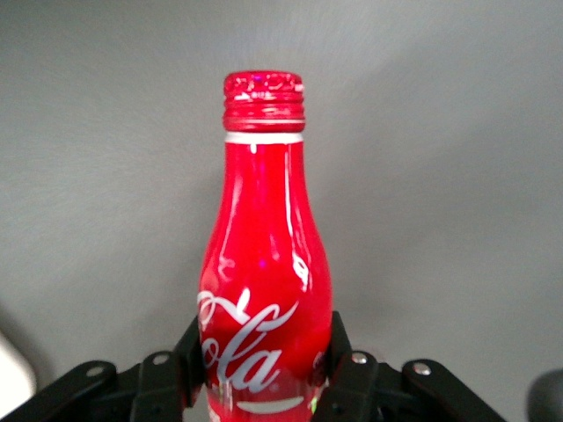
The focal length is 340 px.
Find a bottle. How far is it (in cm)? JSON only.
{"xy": [265, 296], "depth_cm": 10.4}
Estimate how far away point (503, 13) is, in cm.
23.5
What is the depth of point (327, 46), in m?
0.227
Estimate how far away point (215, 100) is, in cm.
22.6
